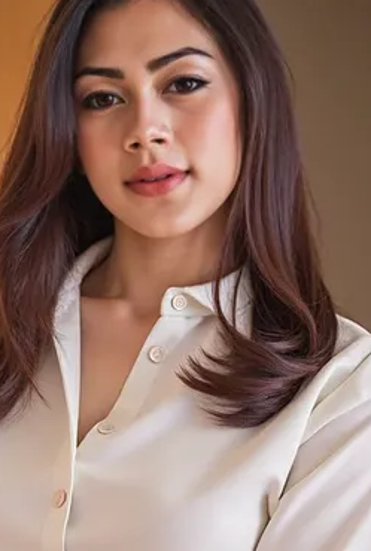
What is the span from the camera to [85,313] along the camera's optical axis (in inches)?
66.2

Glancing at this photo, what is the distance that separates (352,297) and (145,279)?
2.69 m

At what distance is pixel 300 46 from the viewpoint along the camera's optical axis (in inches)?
168

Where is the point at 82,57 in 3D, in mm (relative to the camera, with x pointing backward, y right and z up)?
(-1615, -110, 232)

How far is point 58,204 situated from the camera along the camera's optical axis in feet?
5.63

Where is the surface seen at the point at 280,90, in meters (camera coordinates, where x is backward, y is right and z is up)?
(-1.64, 0.10, 0.20)

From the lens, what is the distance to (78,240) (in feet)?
5.75

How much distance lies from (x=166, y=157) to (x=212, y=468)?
1.06 ft

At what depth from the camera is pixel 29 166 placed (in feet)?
5.40

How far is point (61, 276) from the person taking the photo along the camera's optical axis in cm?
170

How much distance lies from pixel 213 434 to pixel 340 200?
2.86 m

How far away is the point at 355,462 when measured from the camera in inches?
57.7

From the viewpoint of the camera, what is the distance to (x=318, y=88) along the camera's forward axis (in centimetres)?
430

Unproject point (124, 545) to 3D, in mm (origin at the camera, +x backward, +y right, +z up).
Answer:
(-1460, -60, -264)

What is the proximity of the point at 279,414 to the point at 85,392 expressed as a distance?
0.75 feet

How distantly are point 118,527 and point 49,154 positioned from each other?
1.35 ft

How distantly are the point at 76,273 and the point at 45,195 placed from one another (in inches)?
4.5

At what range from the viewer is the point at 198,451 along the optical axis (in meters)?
1.50
